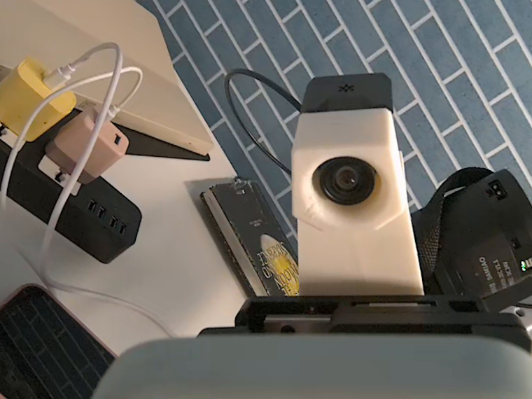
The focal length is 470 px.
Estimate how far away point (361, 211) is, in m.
0.128
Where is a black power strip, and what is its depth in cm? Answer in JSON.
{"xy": [100, 216], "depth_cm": 38.7}
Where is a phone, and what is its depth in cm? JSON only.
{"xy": [30, 359], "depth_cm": 30.1}
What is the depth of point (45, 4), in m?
0.484
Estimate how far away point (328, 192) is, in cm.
13.2
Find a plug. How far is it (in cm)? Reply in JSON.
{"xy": [11, 99], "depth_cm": 33.5}
